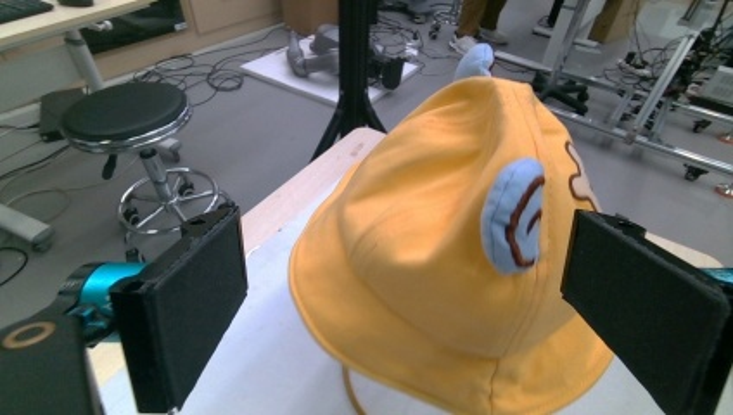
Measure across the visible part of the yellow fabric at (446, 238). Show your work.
Physical size ~ 17.2 cm
Edge pixels: (368, 156), (588, 386)
Size in the image = sqrt((588 - 368)**2 + (386 - 156)**2) = 318 px
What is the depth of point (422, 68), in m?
2.424
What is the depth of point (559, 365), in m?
0.196
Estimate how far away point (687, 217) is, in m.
1.489
